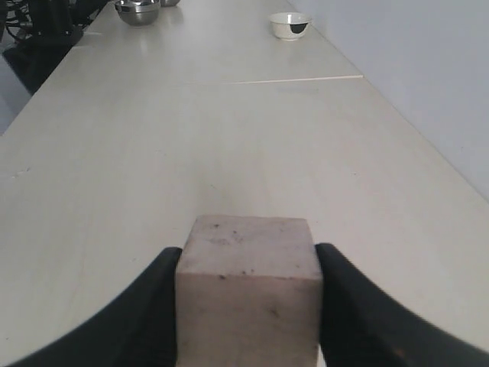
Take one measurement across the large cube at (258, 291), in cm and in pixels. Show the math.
Actual span ≈ 3.8 cm
Endpoints: (176, 291), (321, 291)
Span in pixels = 321 - 176 = 145 px
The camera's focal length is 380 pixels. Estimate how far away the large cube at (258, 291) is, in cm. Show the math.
Distance = focal length × actual span / span in pixels = 380 × 3.8 / 145 = 10.0 cm
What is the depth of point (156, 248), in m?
0.433
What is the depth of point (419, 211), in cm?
48.2
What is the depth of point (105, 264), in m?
0.414
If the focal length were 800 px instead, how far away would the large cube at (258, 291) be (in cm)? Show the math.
Distance = focal length × actual span / span in pixels = 800 × 3.8 / 145 = 21.0 cm
